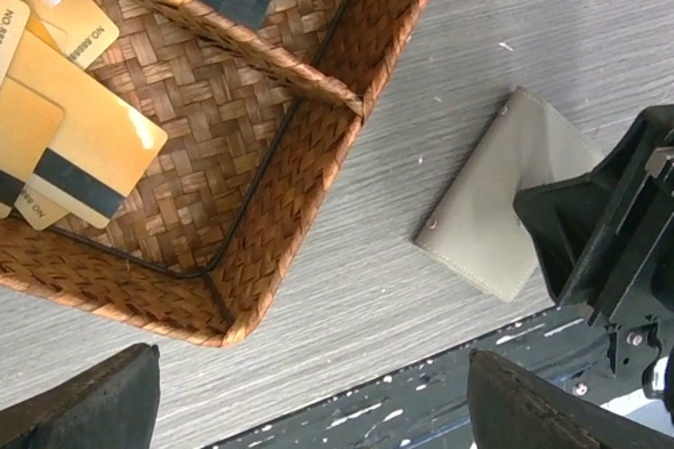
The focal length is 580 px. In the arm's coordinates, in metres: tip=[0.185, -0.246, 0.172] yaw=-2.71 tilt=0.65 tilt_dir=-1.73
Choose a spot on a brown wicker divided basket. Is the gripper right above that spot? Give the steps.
Brown wicker divided basket: pixel (260, 113)
Spot straight below the gripper: (193, 226)
Gap right in the image ≈ 0.035 m
Gap up in the image ≈ 0.053 m
Image right, in the arm's axes = (cos(yaw), sin(yaw)) = (cos(-2.71), sin(-2.71)) = (-0.908, -0.418)
Image up, in the arm's axes = (-sin(yaw), cos(yaw)) = (0.418, -0.908)
Move = gap right × image right + gap up × image up = 0.035 × (-0.908, -0.418) + 0.053 × (0.418, -0.908) = (-0.010, -0.063) m
Goal = tip + move = (0.185, -0.246) + (-0.010, -0.063) = (0.175, -0.309) m
Length of the move = √((-0.010)² + (-0.063)²) = 0.064 m
Lined up (within 0.02 m)? 0.064 ≥ 0.02, so no
